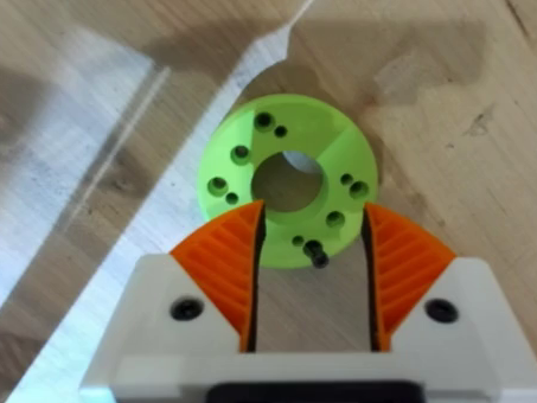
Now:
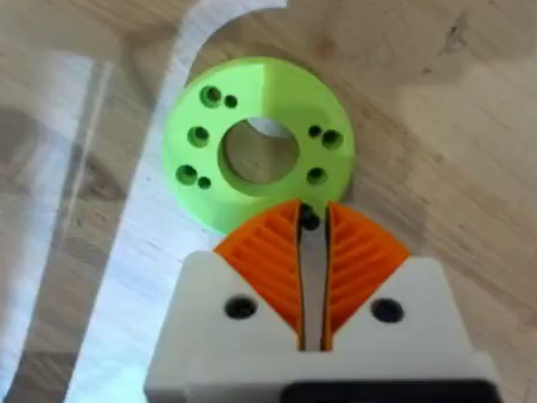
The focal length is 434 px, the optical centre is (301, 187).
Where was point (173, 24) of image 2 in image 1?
[239, 48]
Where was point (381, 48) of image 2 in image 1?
[417, 116]
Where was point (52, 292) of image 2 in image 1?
[39, 274]
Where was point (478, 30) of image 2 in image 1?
[500, 122]
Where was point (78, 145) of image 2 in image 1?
[113, 137]
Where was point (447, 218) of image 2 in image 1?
hidden
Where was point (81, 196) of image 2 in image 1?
[100, 185]
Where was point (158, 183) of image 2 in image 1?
[182, 190]
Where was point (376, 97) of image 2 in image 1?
[401, 158]
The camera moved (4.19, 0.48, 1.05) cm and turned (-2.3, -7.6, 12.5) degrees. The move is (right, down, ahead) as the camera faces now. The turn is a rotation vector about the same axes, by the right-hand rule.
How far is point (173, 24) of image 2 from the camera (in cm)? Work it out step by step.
In image 1: (239, 48)
Lens distortion: small
Without the rotation = (239, 48) rotated by (2.3, 7.6, -12.5) degrees = (266, 41)
Parallax in x = 266 − 173 = 93 px
Pixels from centre = 266 − 301 = -35 px
Depth = (focal length × move right − pixels from centre × move ahead) ÷ parallax = (434 × 4.19 − (-35) × 1.05) ÷ 93 = (1818.46 − (-36.75)) ÷ 93 = 1855.21 ÷ 93 = 19.9 cm
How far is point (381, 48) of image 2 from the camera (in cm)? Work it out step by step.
In image 1: (417, 116)
Lens distortion: small
Without the rotation = (417, 116) rotated by (2.3, 7.6, -12.5) degrees = (461, 63)
Parallax in x = 461 − 381 = 80 px
Pixels from centre = 461 − 301 = 160 px
Depth = (focal length × move right − pixels from centre × move ahead) ÷ parallax = (434 × 4.19 − 160 × 1.05) ÷ 80 = (1818.46 − 168) ÷ 80 = 1650.46 ÷ 80 = 20.6 cm
